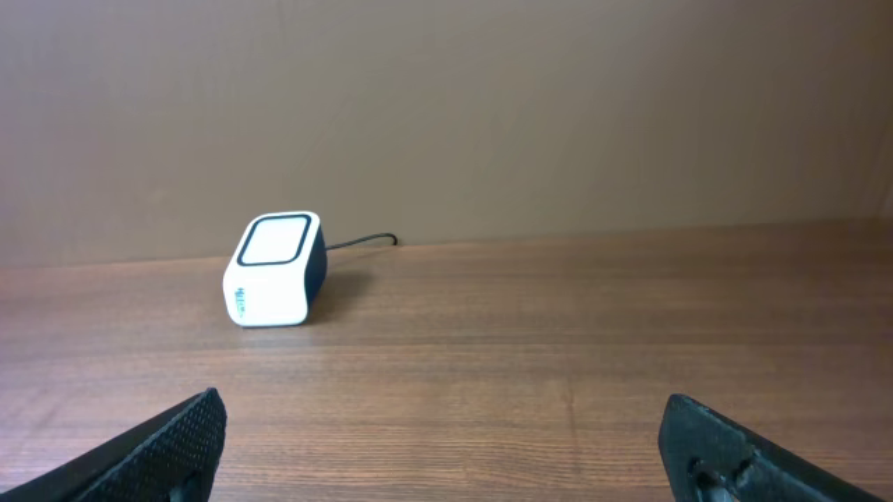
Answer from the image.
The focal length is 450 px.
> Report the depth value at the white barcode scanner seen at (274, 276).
46.4 centimetres
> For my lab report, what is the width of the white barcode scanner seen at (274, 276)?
10.6 centimetres
